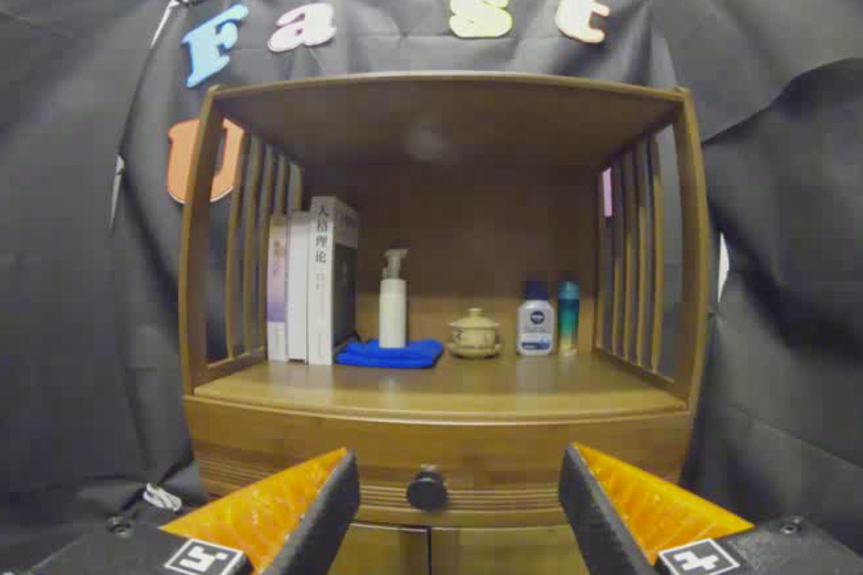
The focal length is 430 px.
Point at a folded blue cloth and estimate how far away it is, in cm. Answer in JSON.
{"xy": [376, 356], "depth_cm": 57.7}
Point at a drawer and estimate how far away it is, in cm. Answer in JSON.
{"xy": [383, 454], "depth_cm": 37.0}
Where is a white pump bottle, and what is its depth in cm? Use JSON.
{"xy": [393, 301], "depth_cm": 67.7}
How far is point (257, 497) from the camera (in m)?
0.097
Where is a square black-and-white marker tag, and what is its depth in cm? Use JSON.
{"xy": [205, 561], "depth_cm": 5.5}
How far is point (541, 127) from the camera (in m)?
0.511
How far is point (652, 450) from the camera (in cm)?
36.9
